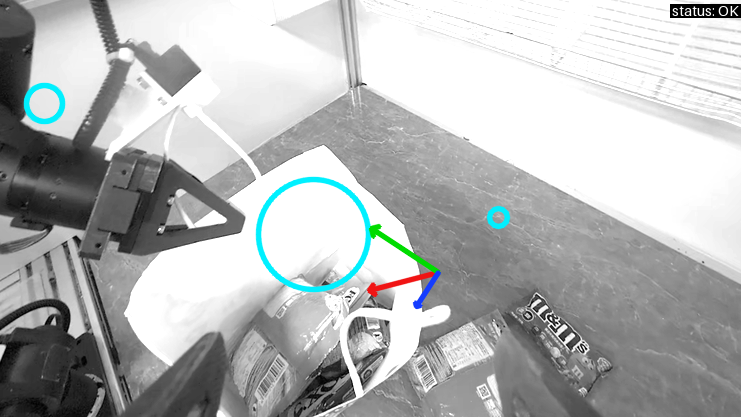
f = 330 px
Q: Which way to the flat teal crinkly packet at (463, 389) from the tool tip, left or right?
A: Right for the flat teal crinkly packet at (463, 389).
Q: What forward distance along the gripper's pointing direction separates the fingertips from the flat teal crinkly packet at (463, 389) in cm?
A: Close to 16.8cm.
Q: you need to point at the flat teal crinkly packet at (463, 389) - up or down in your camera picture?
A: That's a move down.
